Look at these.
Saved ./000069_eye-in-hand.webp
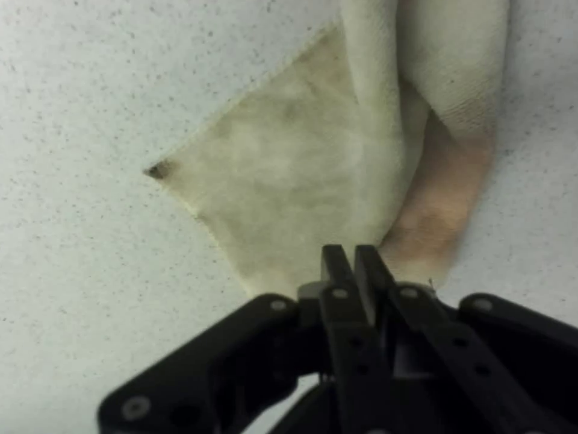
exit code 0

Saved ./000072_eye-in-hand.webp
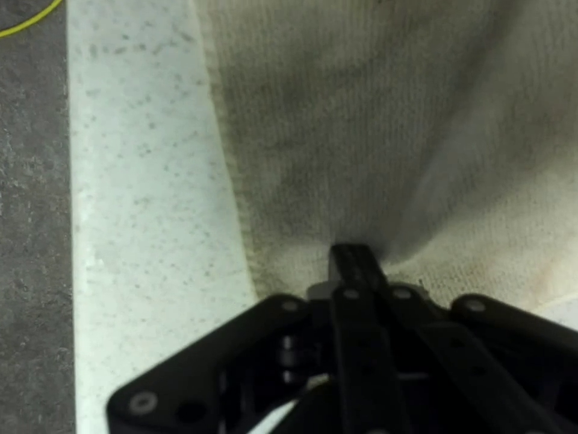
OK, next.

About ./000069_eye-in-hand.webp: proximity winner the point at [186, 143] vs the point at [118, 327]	The point at [186, 143].
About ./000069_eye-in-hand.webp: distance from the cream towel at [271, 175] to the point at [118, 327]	17.8 cm.
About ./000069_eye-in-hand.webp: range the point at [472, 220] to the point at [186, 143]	18.0 cm.
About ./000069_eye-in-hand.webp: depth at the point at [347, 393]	8.1 cm.
